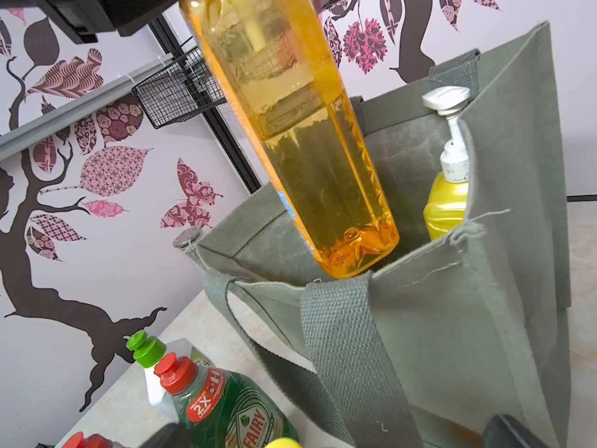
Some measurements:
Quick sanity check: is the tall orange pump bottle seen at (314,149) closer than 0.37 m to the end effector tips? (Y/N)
Y
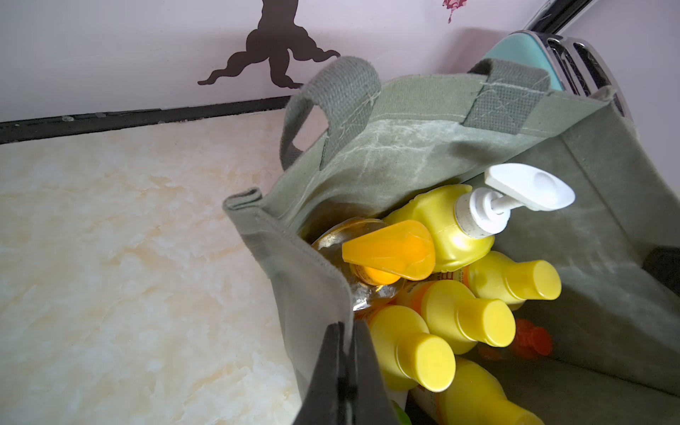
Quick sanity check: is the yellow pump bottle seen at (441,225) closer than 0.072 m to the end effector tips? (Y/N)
N
